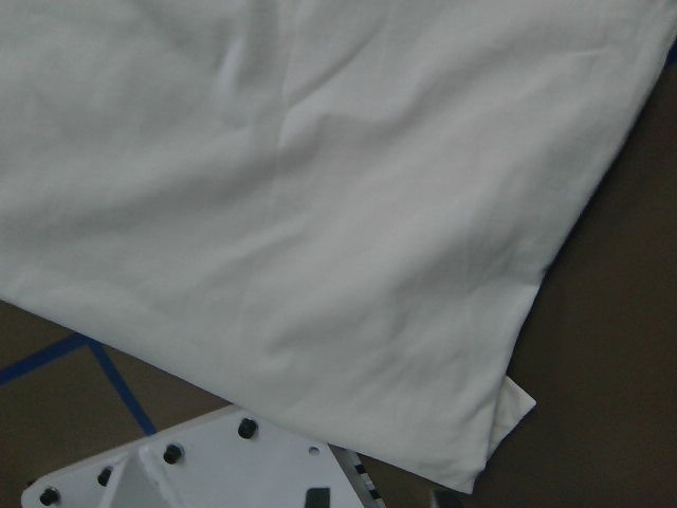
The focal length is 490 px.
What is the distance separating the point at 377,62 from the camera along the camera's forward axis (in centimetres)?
23.0

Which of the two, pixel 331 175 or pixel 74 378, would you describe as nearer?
pixel 331 175

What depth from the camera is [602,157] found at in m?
0.224

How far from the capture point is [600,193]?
228mm

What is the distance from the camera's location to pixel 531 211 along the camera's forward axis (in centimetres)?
23.1

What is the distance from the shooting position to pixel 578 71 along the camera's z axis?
0.223 metres

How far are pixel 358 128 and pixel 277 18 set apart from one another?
0.206 feet

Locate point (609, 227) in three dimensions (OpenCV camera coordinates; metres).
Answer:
(0.127, -0.012, 0.230)

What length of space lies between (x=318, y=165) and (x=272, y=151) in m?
0.024

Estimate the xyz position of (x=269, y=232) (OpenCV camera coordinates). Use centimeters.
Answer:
(-3.7, -1.0, 25.4)

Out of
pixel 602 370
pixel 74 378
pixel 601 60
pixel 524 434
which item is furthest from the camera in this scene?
pixel 74 378

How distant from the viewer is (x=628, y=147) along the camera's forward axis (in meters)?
0.222

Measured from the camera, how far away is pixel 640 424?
255 millimetres

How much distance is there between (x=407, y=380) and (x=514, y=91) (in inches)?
6.01

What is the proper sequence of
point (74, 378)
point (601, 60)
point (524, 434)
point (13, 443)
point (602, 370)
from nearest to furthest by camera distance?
point (601, 60) → point (602, 370) → point (524, 434) → point (74, 378) → point (13, 443)

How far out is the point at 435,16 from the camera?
0.732 ft

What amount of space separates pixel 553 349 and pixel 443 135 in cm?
12.5

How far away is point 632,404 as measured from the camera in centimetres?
25.3

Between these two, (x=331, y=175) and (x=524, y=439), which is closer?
(x=331, y=175)

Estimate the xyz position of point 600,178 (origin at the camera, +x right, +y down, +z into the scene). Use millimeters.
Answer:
(122, -35, 230)

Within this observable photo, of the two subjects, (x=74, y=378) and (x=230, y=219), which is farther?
(x=74, y=378)

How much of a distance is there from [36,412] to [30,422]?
12 millimetres

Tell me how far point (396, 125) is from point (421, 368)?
124mm
